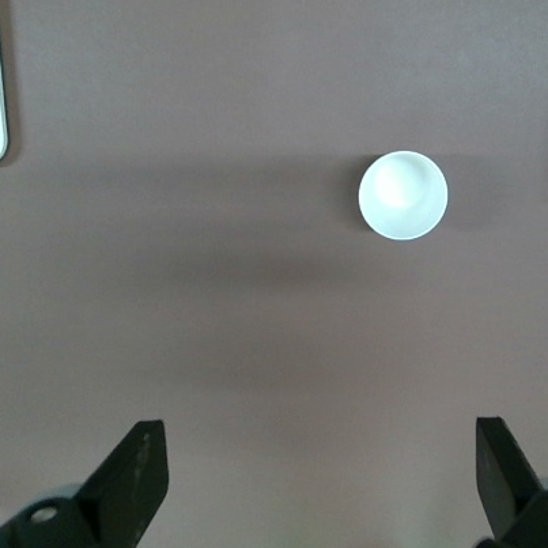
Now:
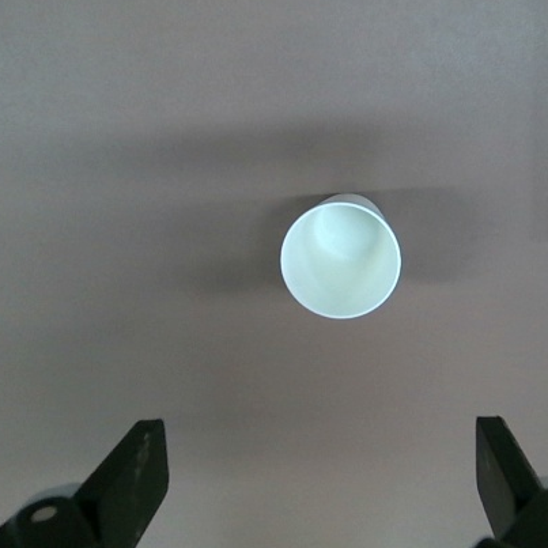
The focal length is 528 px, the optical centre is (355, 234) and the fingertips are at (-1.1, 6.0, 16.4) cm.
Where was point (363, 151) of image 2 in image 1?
[418, 122]
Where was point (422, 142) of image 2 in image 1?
[463, 119]
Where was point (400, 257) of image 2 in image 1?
[448, 193]
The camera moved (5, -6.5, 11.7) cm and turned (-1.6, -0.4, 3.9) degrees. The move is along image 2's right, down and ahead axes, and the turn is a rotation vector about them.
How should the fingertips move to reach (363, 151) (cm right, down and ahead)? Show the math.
Same point in image 1: (418, 122)
Lens distortion: small
Corrected for the turn = (418, 122) rotated by (1.6, 0.4, -3.9) degrees = (414, 102)
Parallax in x = 414 − 363 = 51 px
Pixels from centre = 414 − 355 = 59 px
Depth = (focal length × move right − pixels from centre × move ahead) / parallax = (528 × 5 − 59 × 11.7) / 51 = (2640 − 690.3) / 51 = 1949.7 / 51 = 38.2 cm
Right of the camera = (x − centre x) × depth / focal length = (363 − 355) × 38.2 / 528 = 0.6 cm
Down from the camera = (y − centre y) × depth / focal length = (151 − 234) × 38.2 / 528 = -6.0 cm
From the fingertips = (right, down, depth) − fingertips = (0.6, -6.0, 38.2) − (-1.1, 6.0, 16.4) = (1.7, -12.0, 21.8) cm
Would closing now pinch that exact spot? no
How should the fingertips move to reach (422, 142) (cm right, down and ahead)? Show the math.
Same point in image 1: (463, 119)
Lens distortion: small
Corrected for the turn = (463, 119) rotated by (1.6, 0.4, -3.9) degrees = (459, 96)
Parallax in y = 96 − 142 = -46 px
Pixels from centre = 96 − 234 = -138 px
Depth = (focal length × move down − pixels from centre × move ahead) / parallax = (528 × (-6.5) − (-138) × 11.7) / (-46) = (-3432 − (-1614.6)) / (-46) = -1817.4 / (-46) = 39.5 cm
Right of the camera = (x − centre x) × depth / focal length = (422 − 355) × 39.5 / 528 = 5.0 cm
Down from the camera = (y − centre y) × depth / focal length = (142 − 234) × 39.5 / 528 = -6.9 cm
From the fingertips = (right, down, depth) − fingertips = (5.0, -6.9, 39.5) − (-1.1, 6.0, 16.4) = (6.1, -12.9, 23.1) cm
Would closing now pinch that exact spot? no
